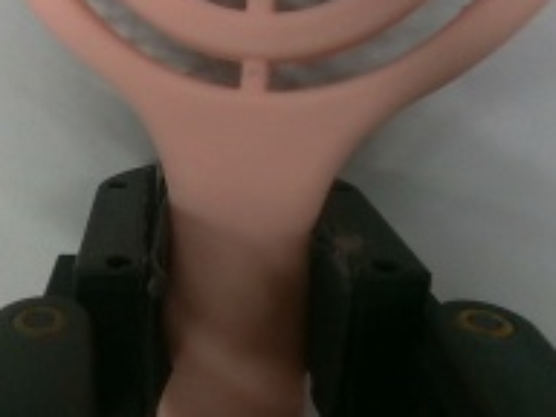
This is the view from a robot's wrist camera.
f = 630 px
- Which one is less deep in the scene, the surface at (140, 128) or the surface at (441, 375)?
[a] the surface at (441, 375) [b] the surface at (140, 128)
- [a]
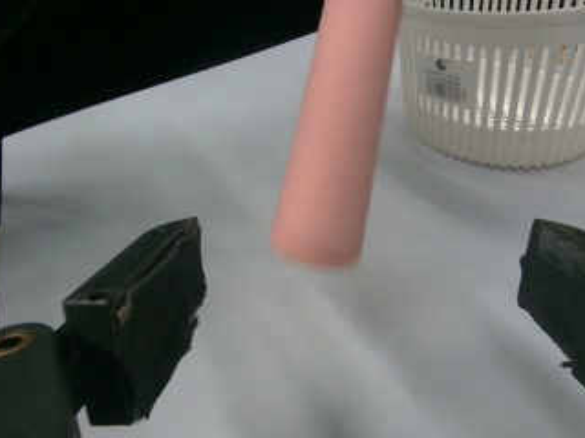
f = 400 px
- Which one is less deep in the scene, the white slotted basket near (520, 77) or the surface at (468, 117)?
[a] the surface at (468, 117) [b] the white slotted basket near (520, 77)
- [b]
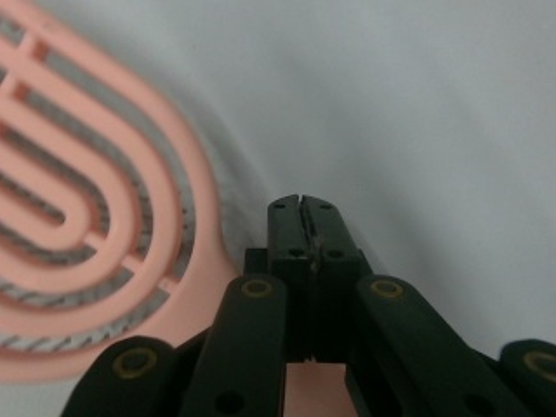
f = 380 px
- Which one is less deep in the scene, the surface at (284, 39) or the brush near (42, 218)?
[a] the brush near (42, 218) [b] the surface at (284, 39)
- [a]
